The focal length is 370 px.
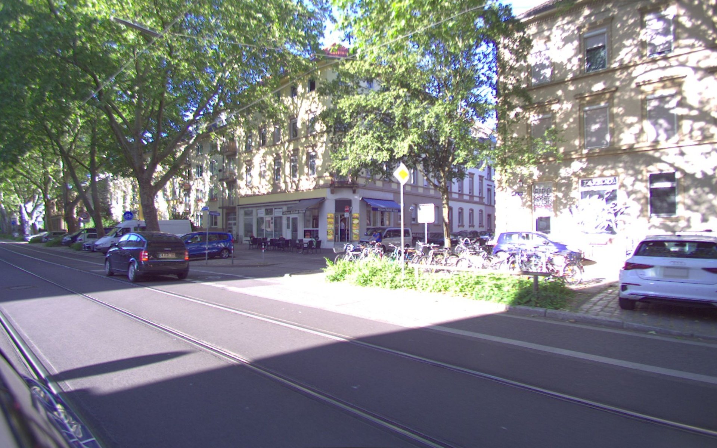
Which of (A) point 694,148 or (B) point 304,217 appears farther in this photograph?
(B) point 304,217

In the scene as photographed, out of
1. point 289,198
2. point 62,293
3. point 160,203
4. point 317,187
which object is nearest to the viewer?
point 62,293

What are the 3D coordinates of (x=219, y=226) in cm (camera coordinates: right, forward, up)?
(-1465, 4100, -42)

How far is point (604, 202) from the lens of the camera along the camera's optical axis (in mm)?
17494

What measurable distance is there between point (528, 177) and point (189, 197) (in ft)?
129

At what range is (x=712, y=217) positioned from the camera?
14930 mm

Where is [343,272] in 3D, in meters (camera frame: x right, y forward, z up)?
(-0.32, 11.68, -1.53)

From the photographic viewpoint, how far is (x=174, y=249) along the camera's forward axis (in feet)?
36.2

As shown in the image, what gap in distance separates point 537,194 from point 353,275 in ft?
43.2

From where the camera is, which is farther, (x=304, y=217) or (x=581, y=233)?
(x=304, y=217)

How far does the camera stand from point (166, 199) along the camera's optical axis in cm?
5063

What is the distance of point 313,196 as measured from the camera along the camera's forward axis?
30.8 meters

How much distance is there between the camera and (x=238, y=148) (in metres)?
38.6

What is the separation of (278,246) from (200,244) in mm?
6454

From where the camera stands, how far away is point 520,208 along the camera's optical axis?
19861 millimetres

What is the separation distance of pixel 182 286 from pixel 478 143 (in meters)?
13.8

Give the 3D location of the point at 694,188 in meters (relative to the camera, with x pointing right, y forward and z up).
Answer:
(14.01, 15.26, 1.35)

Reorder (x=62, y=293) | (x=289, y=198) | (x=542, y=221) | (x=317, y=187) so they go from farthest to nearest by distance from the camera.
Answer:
(x=289, y=198) > (x=317, y=187) > (x=542, y=221) > (x=62, y=293)

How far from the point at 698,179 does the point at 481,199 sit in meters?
33.0

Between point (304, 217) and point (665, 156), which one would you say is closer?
point (665, 156)

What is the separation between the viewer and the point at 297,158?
105 ft

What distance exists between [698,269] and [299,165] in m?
28.4

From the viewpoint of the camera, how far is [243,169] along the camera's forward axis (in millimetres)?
37971
